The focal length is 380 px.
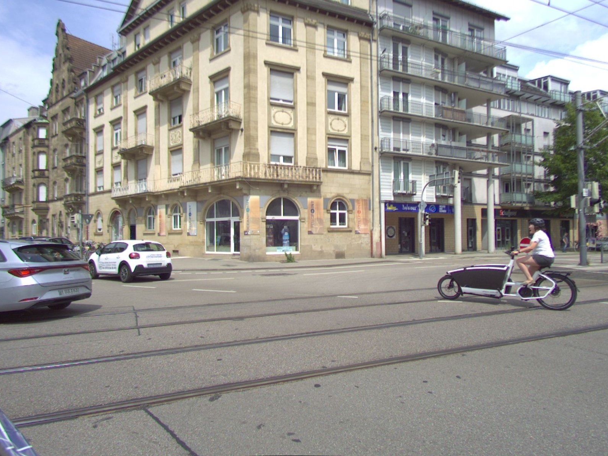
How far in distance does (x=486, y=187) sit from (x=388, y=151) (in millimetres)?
16282

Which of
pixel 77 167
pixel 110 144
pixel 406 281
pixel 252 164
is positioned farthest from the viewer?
pixel 77 167

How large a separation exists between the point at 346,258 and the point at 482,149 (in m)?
14.8

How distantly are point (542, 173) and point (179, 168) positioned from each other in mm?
36687

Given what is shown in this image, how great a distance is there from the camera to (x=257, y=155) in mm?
21823

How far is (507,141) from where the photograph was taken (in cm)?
3687

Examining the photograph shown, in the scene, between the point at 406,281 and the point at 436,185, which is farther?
the point at 436,185

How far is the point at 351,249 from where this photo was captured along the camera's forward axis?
24665mm

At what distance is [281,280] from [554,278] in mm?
8033

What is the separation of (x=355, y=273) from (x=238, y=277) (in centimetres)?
468

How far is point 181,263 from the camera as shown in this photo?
13.4m

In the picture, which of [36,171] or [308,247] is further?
[36,171]

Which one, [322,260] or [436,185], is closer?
[322,260]

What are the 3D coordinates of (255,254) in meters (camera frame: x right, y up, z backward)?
(-2.79, -1.50, -21.75)

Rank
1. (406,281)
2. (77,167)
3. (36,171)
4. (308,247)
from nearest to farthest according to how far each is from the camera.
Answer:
(406,281)
(308,247)
(77,167)
(36,171)

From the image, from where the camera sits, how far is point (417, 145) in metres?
27.7

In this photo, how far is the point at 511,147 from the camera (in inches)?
1460

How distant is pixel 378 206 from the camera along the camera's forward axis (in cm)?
2577

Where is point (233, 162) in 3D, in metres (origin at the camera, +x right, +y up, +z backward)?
(-4.27, 3.86, -22.76)

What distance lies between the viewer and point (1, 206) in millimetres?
51026

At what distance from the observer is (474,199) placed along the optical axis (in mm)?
35997

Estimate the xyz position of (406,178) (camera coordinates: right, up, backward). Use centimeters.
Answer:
(738, 348, -2738)

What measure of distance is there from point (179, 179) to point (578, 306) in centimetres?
2323
